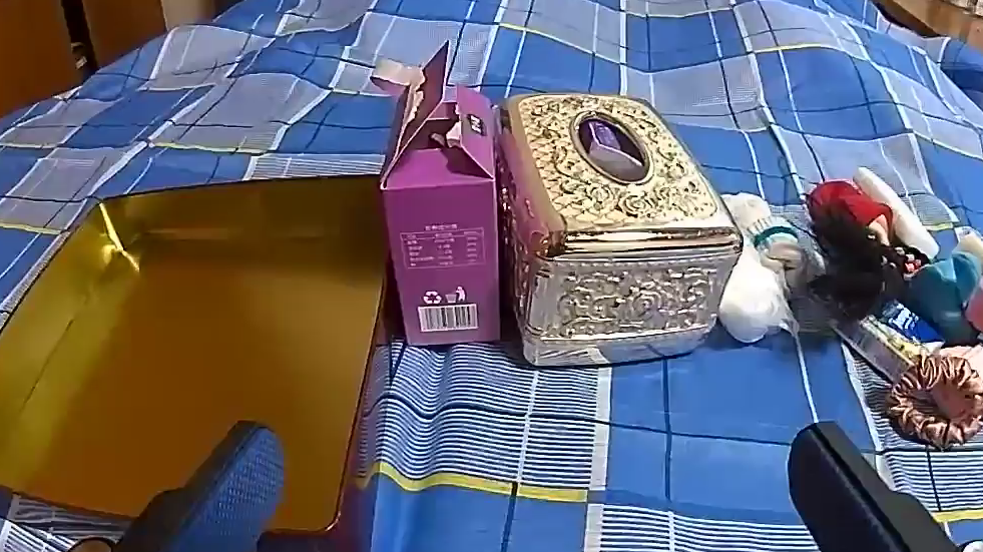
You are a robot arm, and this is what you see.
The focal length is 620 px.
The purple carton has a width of 6.0 centimetres.
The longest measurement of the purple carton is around 17.6 centimetres.
